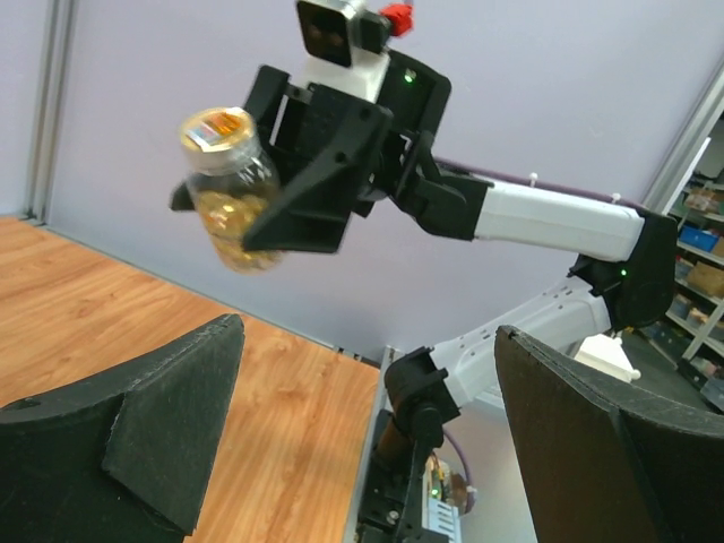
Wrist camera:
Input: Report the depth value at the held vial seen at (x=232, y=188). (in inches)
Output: 9.2 inches
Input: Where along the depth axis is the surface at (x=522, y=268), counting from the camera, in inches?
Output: 30.5 inches
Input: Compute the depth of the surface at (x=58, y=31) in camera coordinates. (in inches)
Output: 29.1 inches
